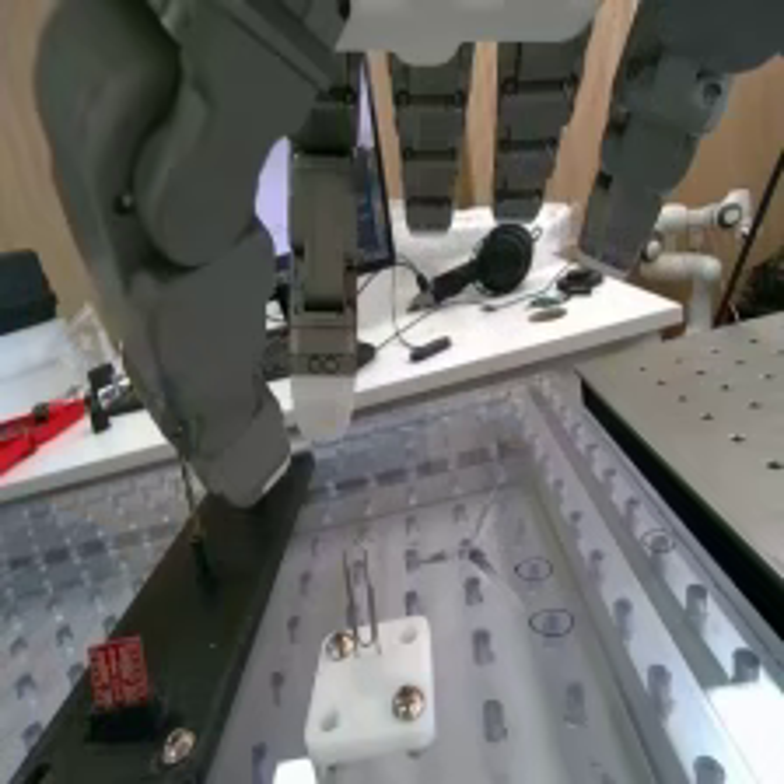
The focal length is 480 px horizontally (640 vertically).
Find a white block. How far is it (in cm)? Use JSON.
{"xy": [358, 722], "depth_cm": 14.3}
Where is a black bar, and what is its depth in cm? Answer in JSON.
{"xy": [208, 603], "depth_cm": 20.7}
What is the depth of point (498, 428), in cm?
30.0
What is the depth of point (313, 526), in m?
0.255
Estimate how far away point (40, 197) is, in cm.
248.7
